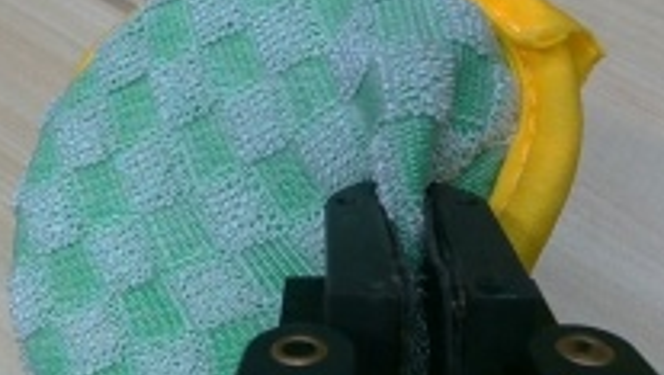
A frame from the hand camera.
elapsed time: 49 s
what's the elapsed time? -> Elapsed time is 49 s.
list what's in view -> checkered cloth pad with yellow edging, black gripper jaws, light wood-look surface
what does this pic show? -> A black gripper is pinching a green and grayish checkered cloth pad with yellow trim over a light wood-look surface.
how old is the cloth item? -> Can't tell its age from the photo.
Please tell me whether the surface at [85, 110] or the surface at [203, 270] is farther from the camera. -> the surface at [85, 110]
